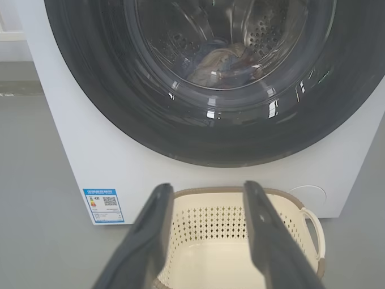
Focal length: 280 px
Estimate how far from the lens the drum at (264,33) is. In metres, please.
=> Approx. 0.432 m.
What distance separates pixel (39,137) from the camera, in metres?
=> Approx. 0.919 m.
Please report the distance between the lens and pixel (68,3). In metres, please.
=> Approx. 0.350 m.
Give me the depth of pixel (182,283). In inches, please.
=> Approx. 21.4 in.
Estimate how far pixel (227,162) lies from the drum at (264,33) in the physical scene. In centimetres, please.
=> Approx. 22.3 cm.
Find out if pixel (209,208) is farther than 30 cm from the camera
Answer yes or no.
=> Yes.
